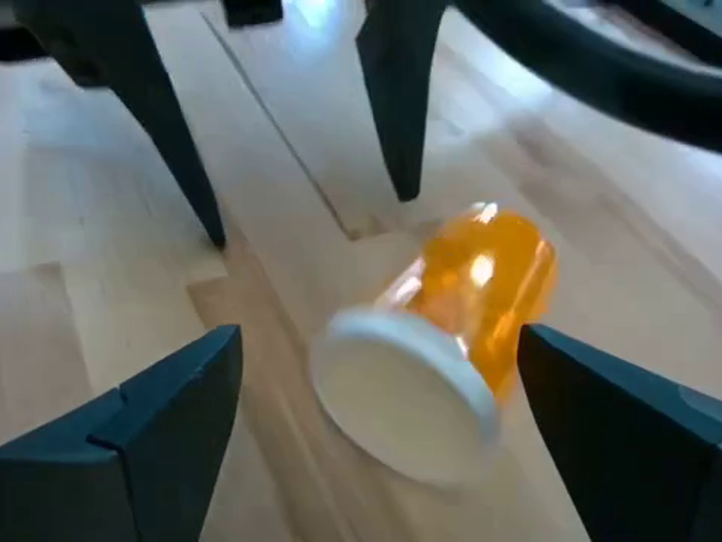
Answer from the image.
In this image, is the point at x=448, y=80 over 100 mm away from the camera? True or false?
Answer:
true
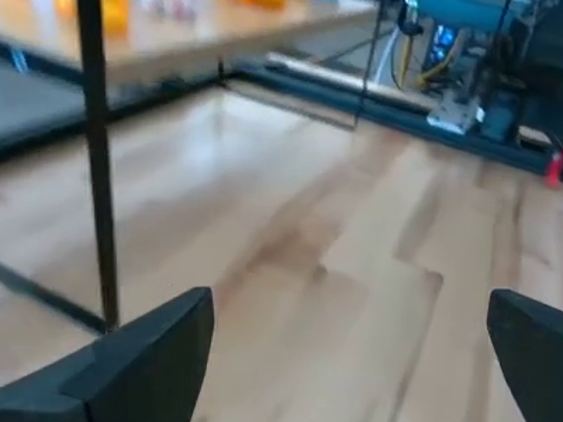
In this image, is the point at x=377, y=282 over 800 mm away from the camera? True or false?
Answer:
false
